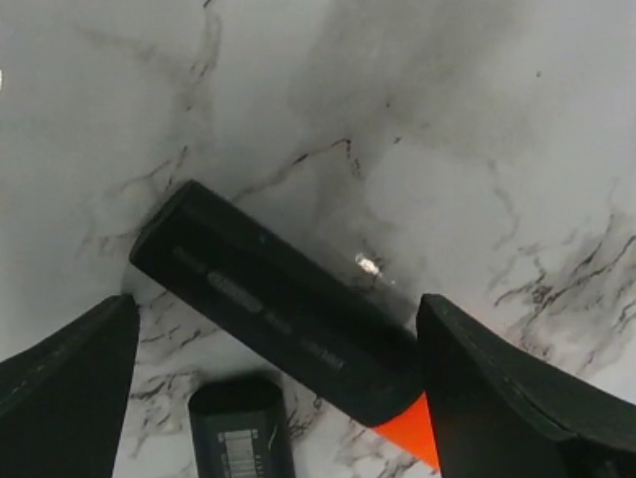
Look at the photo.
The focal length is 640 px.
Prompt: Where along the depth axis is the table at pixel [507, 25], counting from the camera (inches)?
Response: Around 5.1 inches

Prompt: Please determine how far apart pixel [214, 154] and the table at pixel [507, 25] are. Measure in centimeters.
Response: Around 6.6 centimeters

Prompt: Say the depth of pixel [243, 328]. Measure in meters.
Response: Around 0.144 meters

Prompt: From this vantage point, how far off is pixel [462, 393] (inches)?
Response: Around 4.2 inches

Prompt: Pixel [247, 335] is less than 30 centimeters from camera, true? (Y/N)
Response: Y

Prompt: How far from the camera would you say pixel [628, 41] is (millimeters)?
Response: Around 133 millimeters

